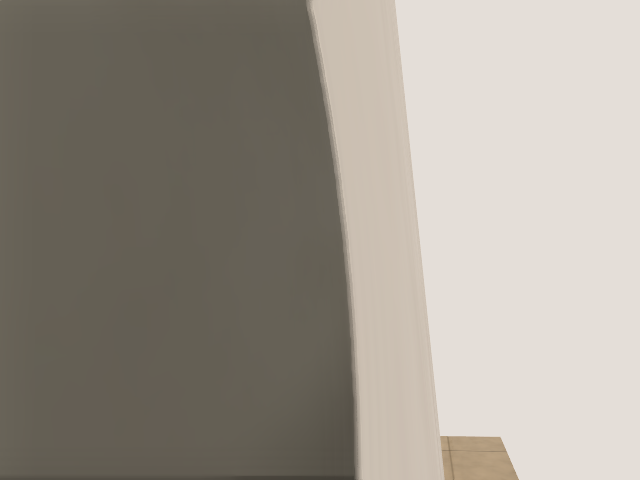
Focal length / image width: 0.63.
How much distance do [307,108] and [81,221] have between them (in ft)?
0.912

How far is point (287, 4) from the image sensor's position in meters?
0.325

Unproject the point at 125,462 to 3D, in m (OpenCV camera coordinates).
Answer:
(-0.053, 0.060, 0.111)

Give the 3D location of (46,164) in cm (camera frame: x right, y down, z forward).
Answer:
(-6.5, -1.8, 9.6)

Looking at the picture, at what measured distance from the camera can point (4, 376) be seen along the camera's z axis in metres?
0.082

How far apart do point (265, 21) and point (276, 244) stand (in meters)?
0.147

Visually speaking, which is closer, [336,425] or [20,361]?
[20,361]

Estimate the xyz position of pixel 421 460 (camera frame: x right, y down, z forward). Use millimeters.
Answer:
(17, 37, 68)

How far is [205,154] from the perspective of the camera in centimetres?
17.1

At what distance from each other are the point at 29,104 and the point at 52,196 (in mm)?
21

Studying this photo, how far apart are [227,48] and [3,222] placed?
0.497 feet

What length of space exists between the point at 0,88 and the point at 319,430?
0.899 ft

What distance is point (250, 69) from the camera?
0.232 m

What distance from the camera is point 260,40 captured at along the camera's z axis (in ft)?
0.831

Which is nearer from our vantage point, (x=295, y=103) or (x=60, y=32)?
(x=60, y=32)

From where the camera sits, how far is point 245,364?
18.8 centimetres

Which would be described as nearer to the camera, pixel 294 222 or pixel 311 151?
pixel 294 222

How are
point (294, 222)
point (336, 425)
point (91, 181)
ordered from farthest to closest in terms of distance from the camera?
point (336, 425) > point (294, 222) > point (91, 181)

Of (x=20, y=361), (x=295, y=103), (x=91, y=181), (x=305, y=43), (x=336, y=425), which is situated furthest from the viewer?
(x=305, y=43)

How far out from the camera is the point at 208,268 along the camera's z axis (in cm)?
16.4

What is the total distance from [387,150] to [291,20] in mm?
318

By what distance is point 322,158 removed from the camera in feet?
1.293

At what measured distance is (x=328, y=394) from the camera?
1.072 ft
